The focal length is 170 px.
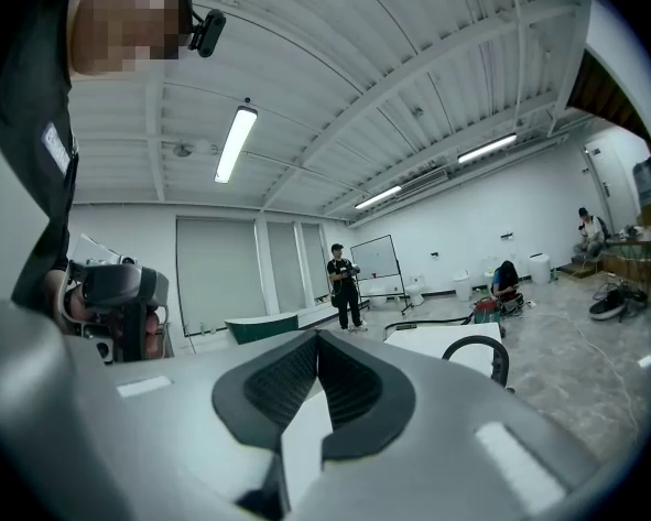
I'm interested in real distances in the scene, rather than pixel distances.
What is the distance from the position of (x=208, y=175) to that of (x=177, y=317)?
7.879ft

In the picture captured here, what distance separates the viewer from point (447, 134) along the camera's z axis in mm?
2017

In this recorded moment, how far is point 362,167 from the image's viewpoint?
2881 mm

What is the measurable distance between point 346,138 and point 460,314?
341.5 cm

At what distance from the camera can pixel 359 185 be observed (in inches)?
140.43

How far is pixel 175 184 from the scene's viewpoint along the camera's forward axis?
202.7cm

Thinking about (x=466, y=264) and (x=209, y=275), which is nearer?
(x=209, y=275)

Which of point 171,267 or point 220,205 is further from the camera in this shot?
point 220,205

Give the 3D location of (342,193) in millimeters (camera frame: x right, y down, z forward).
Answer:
(405, -1629, 3837)

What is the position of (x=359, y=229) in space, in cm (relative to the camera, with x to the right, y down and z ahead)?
(116.3, -104.3, 553.3)

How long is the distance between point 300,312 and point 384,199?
3719mm

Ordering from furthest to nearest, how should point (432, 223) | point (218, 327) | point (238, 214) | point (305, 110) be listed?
1. point (432, 223)
2. point (238, 214)
3. point (218, 327)
4. point (305, 110)

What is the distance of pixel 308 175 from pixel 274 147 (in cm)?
95.4

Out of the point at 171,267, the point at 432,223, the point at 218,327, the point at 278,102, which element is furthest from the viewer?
the point at 432,223

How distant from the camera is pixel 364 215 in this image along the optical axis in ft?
16.954

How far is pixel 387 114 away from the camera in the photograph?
1.633 metres

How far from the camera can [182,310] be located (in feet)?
7.615

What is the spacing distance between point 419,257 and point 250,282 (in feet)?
13.906

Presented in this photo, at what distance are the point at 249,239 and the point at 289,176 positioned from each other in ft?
5.464

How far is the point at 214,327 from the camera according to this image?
2.648 metres

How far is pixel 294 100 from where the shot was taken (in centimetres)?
131.3

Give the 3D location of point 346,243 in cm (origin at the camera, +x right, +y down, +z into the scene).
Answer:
(66.8, -52.5, 527.0)

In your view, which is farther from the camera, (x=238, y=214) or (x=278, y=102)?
(x=238, y=214)
